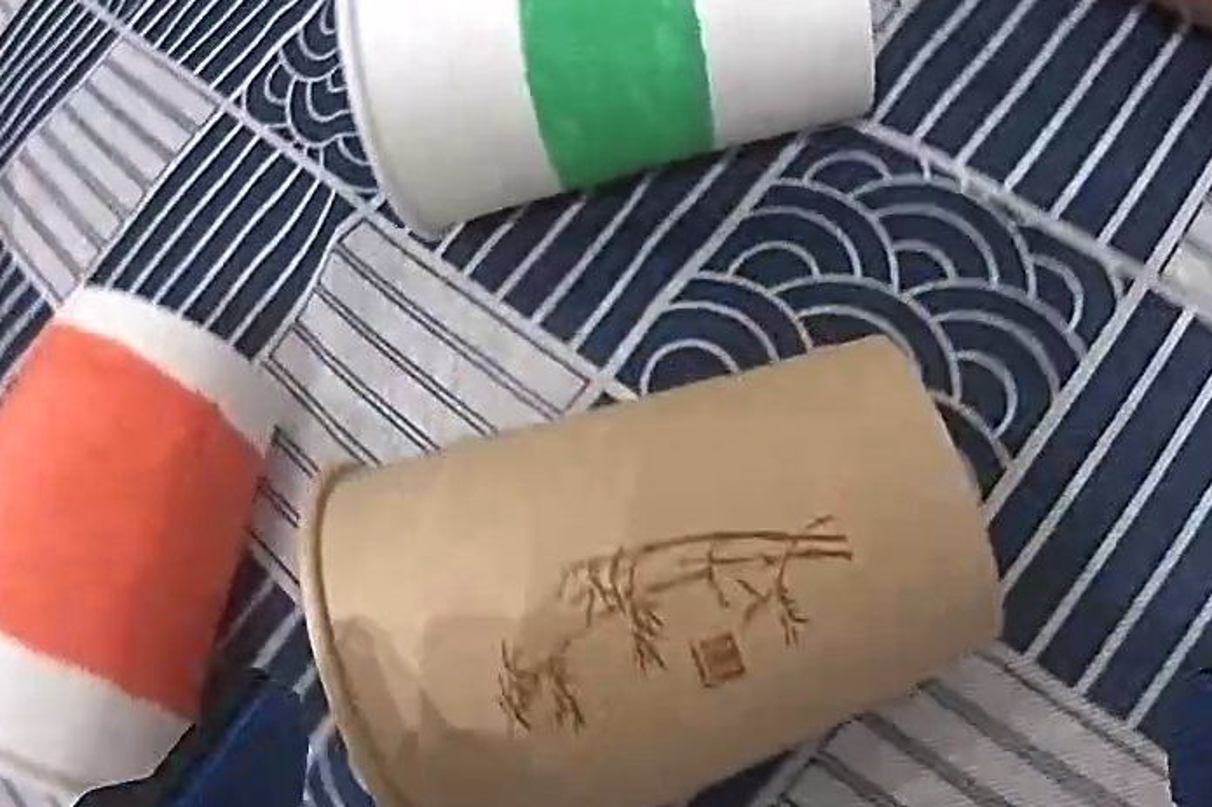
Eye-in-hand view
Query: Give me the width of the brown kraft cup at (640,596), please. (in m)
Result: 0.056
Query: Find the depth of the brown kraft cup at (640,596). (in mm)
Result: 133
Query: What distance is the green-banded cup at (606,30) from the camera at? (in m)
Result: 0.176
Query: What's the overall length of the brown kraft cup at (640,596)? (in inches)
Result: 3.5
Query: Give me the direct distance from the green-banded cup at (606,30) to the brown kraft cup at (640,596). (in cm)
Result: 9.7
